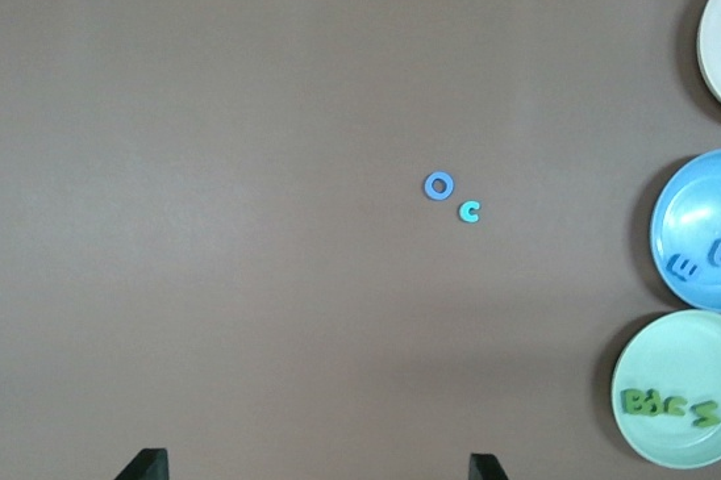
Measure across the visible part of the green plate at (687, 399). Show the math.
Actual size ≈ 19.9 cm
Edges: (688, 311), (688, 467)
Size in the image = 467 − 311 = 156 px
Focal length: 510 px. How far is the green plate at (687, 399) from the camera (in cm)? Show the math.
Depth = focal length × actual size / size in the image = 510 × 19.9 / 156 = 65.1 cm
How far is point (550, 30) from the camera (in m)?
0.612
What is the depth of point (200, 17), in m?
0.584
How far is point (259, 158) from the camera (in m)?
0.599
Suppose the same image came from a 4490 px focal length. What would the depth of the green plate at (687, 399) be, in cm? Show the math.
Depth = focal length × actual size / size in the image = 4490 × 19.9 / 156 = 572.8 cm
